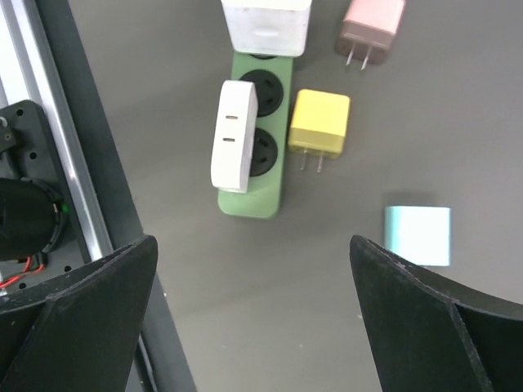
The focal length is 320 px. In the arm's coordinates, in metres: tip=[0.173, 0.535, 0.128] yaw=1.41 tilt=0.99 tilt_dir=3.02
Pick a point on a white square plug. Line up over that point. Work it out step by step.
White square plug: pixel (267, 20)
Spot straight below the gripper: (262, 238)
Error right in the picture ≈ 0.006 m
Error up in the picture ≈ 0.135 m
Picture right, in the arm's axes = (cos(yaw), sin(yaw)) = (cos(1.41), sin(1.41)) = (0.160, 0.987)
Picture up, in the arm's axes = (-sin(yaw), cos(yaw)) = (-0.987, 0.160)
Move = error right * picture right + error up * picture up = 0.006 * (0.160, 0.987) + 0.135 * (-0.987, 0.160) = (-0.132, 0.028) m
Goal = tip + move = (0.173, 0.535) + (-0.132, 0.028) = (0.041, 0.563) m
Distance to move = sqrt((-0.132)^2 + 0.028^2) = 0.135 m
Lined up before moving (within 0.02 m)? 0.135 >= 0.02, so no
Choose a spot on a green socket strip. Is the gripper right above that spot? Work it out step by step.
Green socket strip: pixel (252, 203)
Spot straight below the gripper: (262, 238)
Error right in the picture ≈ -0.006 m
Error up in the picture ≈ 0.027 m
Picture right, in the arm's axes = (cos(yaw), sin(yaw)) = (cos(1.41), sin(1.41)) = (0.160, 0.987)
Picture up, in the arm's axes = (-sin(yaw), cos(yaw)) = (-0.987, 0.160)
Move = error right * picture right + error up * picture up = -0.006 * (0.160, 0.987) + 0.027 * (-0.987, 0.160) = (-0.028, -0.002) m
Goal = tip + move = (0.173, 0.535) + (-0.028, -0.002) = (0.145, 0.533) m
Distance to move = sqrt((-0.028)^2 + (-0.002)^2) = 0.028 m
Lined up (within 0.02 m)? 0.028 >= 0.02, so no
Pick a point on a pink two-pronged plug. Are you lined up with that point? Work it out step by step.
Pink two-pronged plug: pixel (372, 24)
Spot straight below the gripper: (262, 238)
Error right in the picture ≈ 0.084 m
Error up in the picture ≈ 0.164 m
Picture right, in the arm's axes = (cos(yaw), sin(yaw)) = (cos(1.41), sin(1.41)) = (0.160, 0.987)
Picture up, in the arm's axes = (-sin(yaw), cos(yaw)) = (-0.987, 0.160)
Move = error right * picture right + error up * picture up = 0.084 * (0.160, 0.987) + 0.164 * (-0.987, 0.160) = (-0.148, 0.109) m
Goal = tip + move = (0.173, 0.535) + (-0.148, 0.109) = (0.025, 0.644) m
Distance to move = sqrt((-0.148)^2 + 0.109^2) = 0.184 m
Lined up (within 0.02 m)? 0.184 >= 0.02, so no
